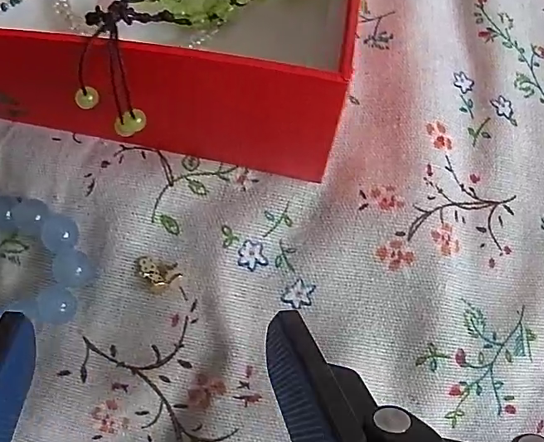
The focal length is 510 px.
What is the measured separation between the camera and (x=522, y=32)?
0.604ft

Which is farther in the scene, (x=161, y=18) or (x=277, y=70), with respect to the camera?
(x=161, y=18)

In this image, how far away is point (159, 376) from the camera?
0.449 ft

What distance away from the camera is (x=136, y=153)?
15.7 cm

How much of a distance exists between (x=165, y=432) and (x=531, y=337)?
11.6 centimetres

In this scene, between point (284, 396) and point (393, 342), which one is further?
point (393, 342)

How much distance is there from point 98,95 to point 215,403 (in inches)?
3.47

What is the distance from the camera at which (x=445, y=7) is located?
7.24 inches

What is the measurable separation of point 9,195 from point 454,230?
0.14 m

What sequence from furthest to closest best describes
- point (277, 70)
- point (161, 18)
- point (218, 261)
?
point (218, 261)
point (161, 18)
point (277, 70)

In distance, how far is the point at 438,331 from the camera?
0.479 ft

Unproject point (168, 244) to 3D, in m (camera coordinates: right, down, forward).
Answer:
(-0.031, 0.007, 0.150)

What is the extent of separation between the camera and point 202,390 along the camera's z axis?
136 millimetres

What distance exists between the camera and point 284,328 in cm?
11.3

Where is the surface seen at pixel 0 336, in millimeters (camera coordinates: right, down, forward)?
(-57, 26, 96)

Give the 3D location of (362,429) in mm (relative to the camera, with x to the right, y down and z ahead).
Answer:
(17, 35, 82)

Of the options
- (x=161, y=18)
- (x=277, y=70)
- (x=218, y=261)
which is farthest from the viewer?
(x=218, y=261)

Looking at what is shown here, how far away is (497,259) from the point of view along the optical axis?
15.6 centimetres

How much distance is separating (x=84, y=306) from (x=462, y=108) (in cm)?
14.3

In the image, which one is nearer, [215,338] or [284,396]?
[284,396]

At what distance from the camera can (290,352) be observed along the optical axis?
107mm

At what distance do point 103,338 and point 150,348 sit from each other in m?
0.01

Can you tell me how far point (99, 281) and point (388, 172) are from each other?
0.10m
